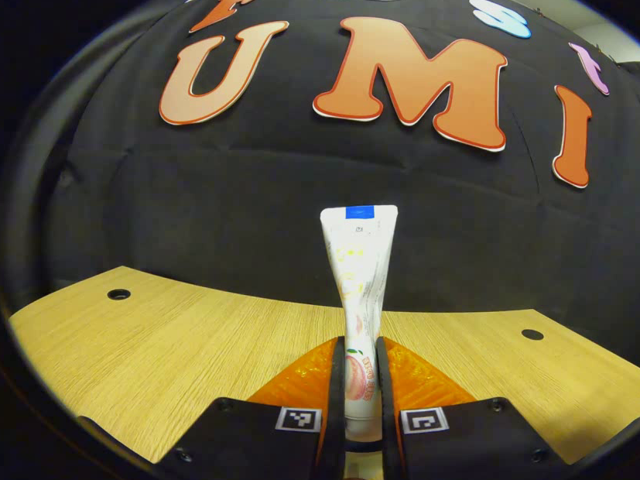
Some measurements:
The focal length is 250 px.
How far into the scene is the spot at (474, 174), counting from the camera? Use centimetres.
39.3 cm.
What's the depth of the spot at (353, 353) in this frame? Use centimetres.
11.3 cm.
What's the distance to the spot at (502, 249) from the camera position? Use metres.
0.430 m.
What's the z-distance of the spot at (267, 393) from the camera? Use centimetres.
8.1 cm.
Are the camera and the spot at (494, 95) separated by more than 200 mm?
Yep.
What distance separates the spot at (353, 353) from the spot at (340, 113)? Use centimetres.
41.8 cm.
